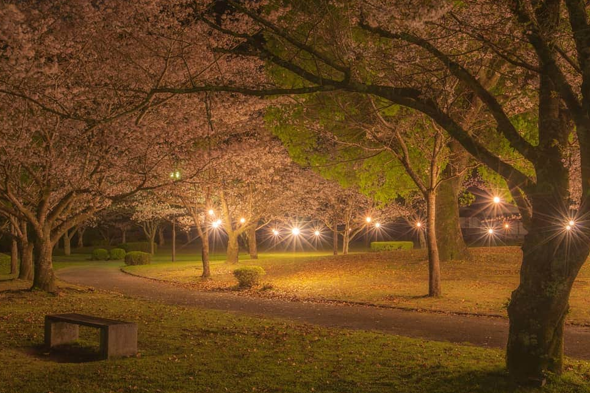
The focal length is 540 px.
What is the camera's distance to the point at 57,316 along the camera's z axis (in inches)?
350

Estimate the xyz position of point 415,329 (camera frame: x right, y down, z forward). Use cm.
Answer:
(254, 283, 1150)

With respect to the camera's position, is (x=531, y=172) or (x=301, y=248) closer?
(x=531, y=172)

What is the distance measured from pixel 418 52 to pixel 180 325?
713cm

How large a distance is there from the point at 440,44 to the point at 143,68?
9610 millimetres

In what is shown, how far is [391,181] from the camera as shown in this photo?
23.5 metres

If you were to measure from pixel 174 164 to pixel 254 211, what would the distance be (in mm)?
13260

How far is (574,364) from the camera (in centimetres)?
772

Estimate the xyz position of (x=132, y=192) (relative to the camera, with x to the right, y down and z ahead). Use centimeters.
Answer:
(-512, -12, 1705)

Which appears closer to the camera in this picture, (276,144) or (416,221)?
(276,144)

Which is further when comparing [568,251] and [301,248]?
[301,248]

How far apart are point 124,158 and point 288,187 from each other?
1982 cm

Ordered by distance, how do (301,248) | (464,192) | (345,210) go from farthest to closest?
(301,248) > (345,210) > (464,192)

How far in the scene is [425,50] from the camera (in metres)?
8.96

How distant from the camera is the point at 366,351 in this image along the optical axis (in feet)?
28.5

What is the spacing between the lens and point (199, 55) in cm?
1860

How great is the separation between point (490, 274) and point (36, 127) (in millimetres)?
16868

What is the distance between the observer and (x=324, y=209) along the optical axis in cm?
4684

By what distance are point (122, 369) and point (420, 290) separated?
12.9 m

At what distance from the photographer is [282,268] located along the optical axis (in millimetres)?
28467

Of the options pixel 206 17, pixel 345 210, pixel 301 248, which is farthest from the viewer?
pixel 301 248

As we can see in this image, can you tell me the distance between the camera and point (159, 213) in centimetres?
3552

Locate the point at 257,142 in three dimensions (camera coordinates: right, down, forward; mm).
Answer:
(-2032, -2884, 29058)
